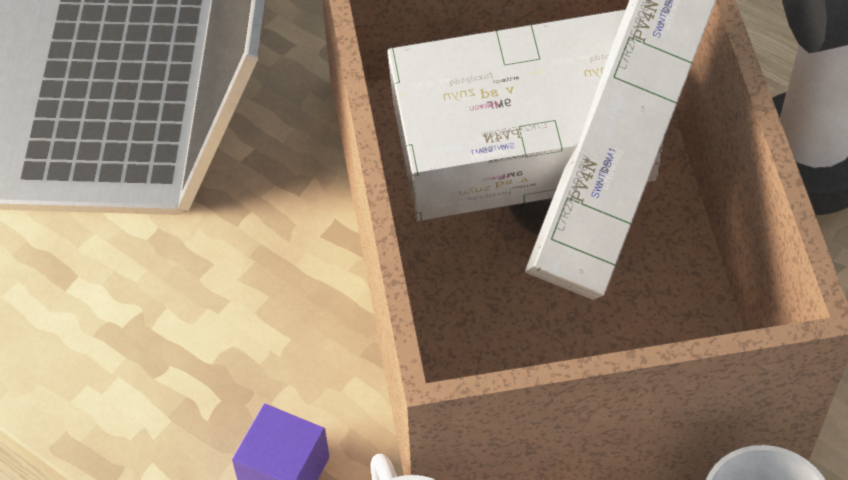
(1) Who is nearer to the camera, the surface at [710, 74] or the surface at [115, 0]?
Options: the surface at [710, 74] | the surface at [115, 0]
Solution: the surface at [710, 74]
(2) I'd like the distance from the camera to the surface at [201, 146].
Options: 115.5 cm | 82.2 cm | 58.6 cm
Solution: 115.5 cm
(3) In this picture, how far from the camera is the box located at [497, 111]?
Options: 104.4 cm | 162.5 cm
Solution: 104.4 cm
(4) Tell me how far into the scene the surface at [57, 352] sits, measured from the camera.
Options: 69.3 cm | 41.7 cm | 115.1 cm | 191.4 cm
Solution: 115.1 cm
